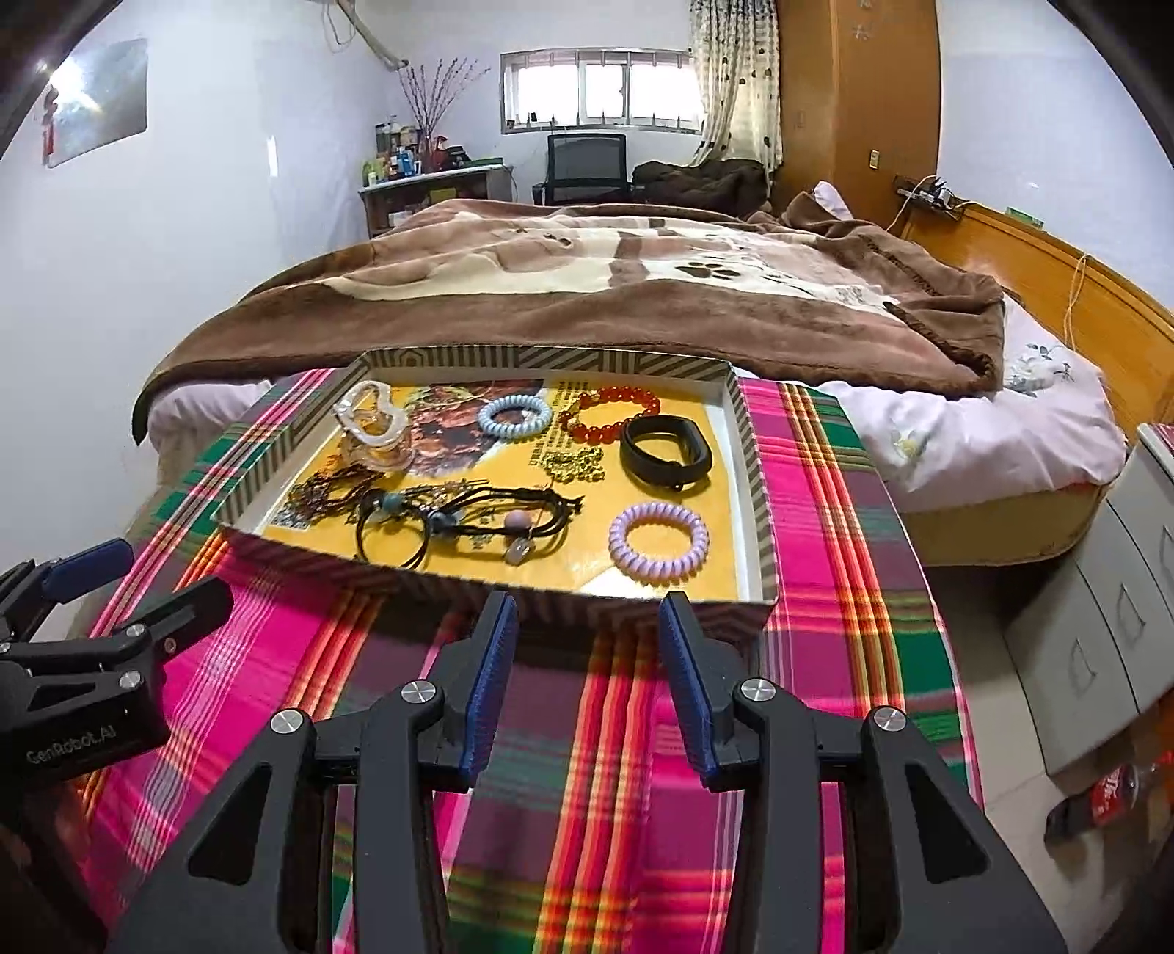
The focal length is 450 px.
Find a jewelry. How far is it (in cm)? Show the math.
Position in the image: (642, 568)
Endpoints: (609, 542), (709, 542)
Span in pixels = 709 - 609 = 100 px
Actual span ~ 5.3 cm
Distance from the camera = focal length * actual span / span in pixels = 450 * 5.3 / 100 = 23.9 cm
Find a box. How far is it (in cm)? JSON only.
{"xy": [735, 617], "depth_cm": 18.3}
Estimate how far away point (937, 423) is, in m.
0.45
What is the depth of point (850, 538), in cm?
24.4
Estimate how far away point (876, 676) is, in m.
0.18
